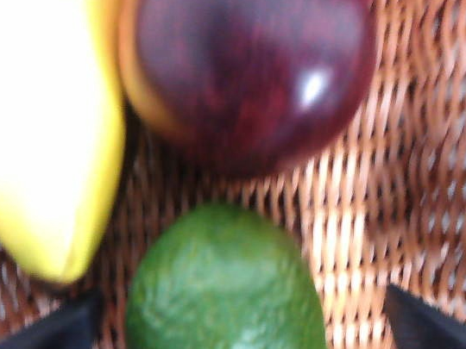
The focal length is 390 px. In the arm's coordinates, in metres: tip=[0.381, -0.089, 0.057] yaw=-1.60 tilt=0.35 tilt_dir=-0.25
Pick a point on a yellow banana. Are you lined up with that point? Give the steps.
Yellow banana: at (45, 125)
Where the gripper would land: (247, 295)
Gap right in the picture ≈ -0.052 m
Gap up in the picture ≈ 0.050 m
Picture right, in the arm's axes = (cos(yaw), sin(yaw)) = (cos(-1.60), sin(-1.60)) = (-0.029, -1.000)
Picture up, in the arm's axes = (-sin(yaw), cos(yaw)) = (1.000, -0.029)
Move = gap right · picture right + gap up · picture up = -0.052 · (-0.029, -1.000) + 0.050 · (1.000, -0.029) = (0.052, 0.051) m
Target = tip + move = (0.381, -0.089) + (0.052, 0.051) = (0.433, -0.038) m
Length of the move = √(0.052² + 0.051²) = 0.073 m
Lined up (within 0.02 m)? 0.073 ≥ 0.02, so no
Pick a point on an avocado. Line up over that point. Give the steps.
Avocado: at (225, 314)
Where the gripper would land: (247, 295)
Gap right in the picture ≈ -0.007 m
Gap up in the picture ≈ 0.003 m
Picture right, in the arm's axes = (cos(yaw), sin(yaw)) = (cos(-1.60), sin(-1.60)) = (-0.029, -1.000)
Picture up, in the arm's axes = (-sin(yaw), cos(yaw)) = (1.000, -0.029)
Move = gap right · picture right + gap up · picture up = -0.007 · (-0.029, -1.000) + 0.003 · (1.000, -0.029) = (0.003, 0.007) m
Target = tip + move = (0.381, -0.089) + (0.003, 0.007) = (0.384, -0.082) m
Length of the move = √(0.003² + 0.007²) = 0.008 m
Lined up to begin with (within 0.02 m)? 0.008 < 0.02, so yes
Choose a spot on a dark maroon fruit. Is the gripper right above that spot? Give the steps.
Dark maroon fruit: at (252, 77)
Where the gripper would land: (247, 295)
Gap right in the picture ≈ -0.002 m
Gap up in the picture ≈ 0.056 m
Picture right, in the arm's axes = (cos(yaw), sin(yaw)) = (cos(-1.60), sin(-1.60)) = (-0.029, -1.000)
Picture up, in the arm's axes = (-sin(yaw), cos(yaw)) = (1.000, -0.029)
Move = gap right · picture right + gap up · picture up = -0.002 · (-0.029, -1.000) + 0.056 · (1.000, -0.029) = (0.056, 0.000) m
Target = tip + move = (0.381, -0.089) + (0.056, 0.000) = (0.437, -0.089) m
Length of the move = √(0.056² + 0.000²) = 0.056 m
Lined up (within 0.02 m)? 0.056 ≥ 0.02, so no
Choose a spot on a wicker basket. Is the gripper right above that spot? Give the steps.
Wicker basket: at (411, 167)
Where the gripper would land: (247, 295)
Gap right in the picture ≈ 0.063 m
Gap up in the picture ≈ 0.042 m
Picture right, in the arm's axes = (cos(yaw), sin(yaw)) = (cos(-1.60), sin(-1.60)) = (-0.029, -1.000)
Picture up, in the arm's axes = (-sin(yaw), cos(yaw)) = (1.000, -0.029)
Move = gap right · picture right + gap up · picture up = 0.063 · (-0.029, -1.000) + 0.042 · (1.000, -0.029) = (0.040, -0.064) m
Target = tip + move = (0.381, -0.089) + (0.040, -0.064) = (0.421, -0.153) m
Length of the move = √(0.040² + (-0.064)²) = 0.075 m
Lined up (within 0.02 m)? 0.075 ≥ 0.02, so no
